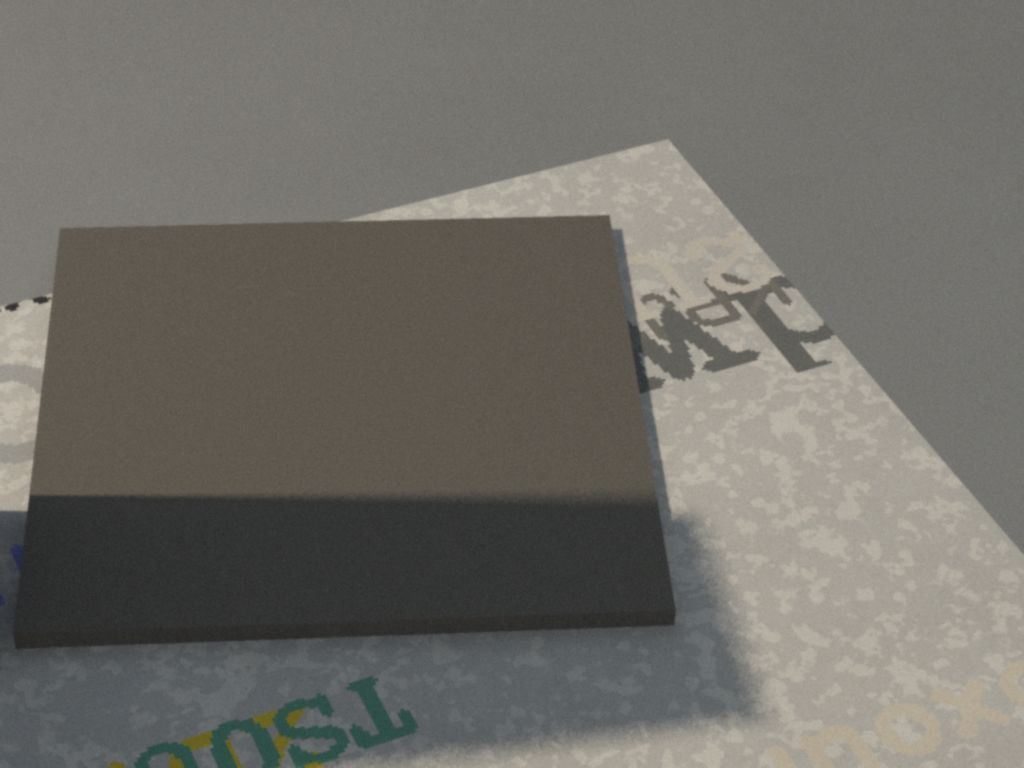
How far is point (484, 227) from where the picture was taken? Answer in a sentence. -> The depth of point (484, 227) is 47.3 cm.
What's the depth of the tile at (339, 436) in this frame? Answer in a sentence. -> Relative to the camera, the tile at (339, 436) sits at a depth of 42.7 cm.
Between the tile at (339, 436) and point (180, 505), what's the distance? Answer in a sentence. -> The straight-line distance between the tile at (339, 436) and point (180, 505) is 3.2 cm.
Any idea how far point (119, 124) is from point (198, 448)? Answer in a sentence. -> Measured point to point, point (119, 124) and point (198, 448) are 11.0 cm apart.
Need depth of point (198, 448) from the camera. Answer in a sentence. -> The camera sees point (198, 448) at a depth of 42.3 cm.
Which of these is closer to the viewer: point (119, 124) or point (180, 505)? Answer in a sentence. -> Of point (119, 124) and point (180, 505), the lower depth value goes to point (180, 505).
